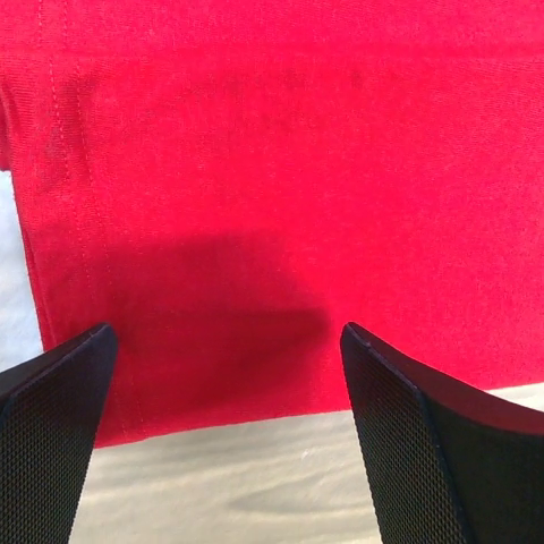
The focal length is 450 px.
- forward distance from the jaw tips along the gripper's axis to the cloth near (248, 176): 3.6 cm
